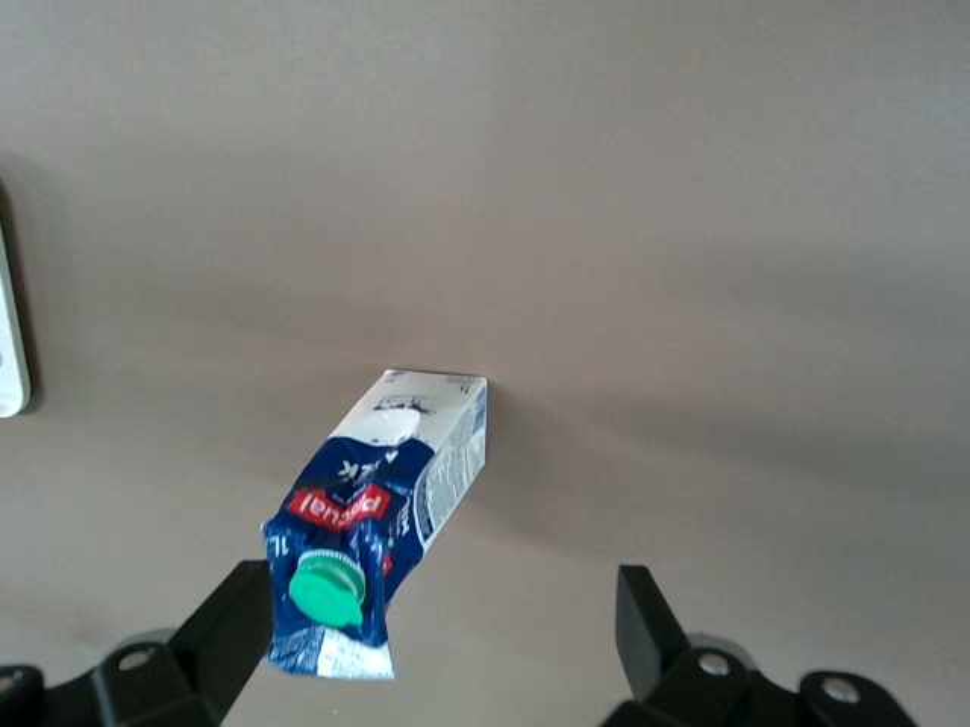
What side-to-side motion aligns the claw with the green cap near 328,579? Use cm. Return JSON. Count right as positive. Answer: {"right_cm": -5.5}
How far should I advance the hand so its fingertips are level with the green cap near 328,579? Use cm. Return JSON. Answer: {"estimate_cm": 7.4}
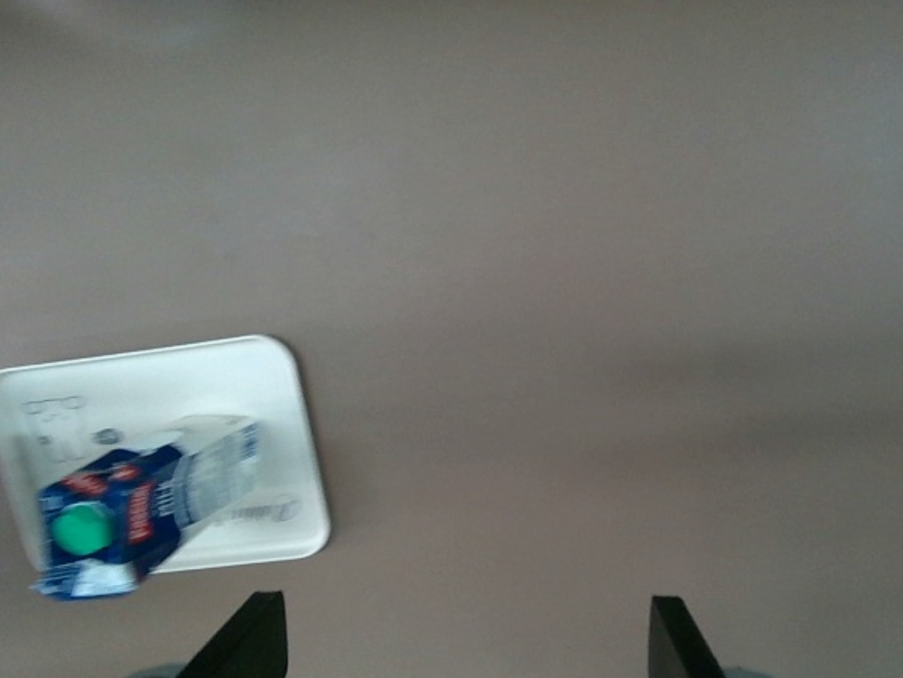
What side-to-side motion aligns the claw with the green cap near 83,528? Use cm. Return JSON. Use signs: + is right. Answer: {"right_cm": -26.6}
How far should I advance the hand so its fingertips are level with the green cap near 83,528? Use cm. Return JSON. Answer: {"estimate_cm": 22.9}
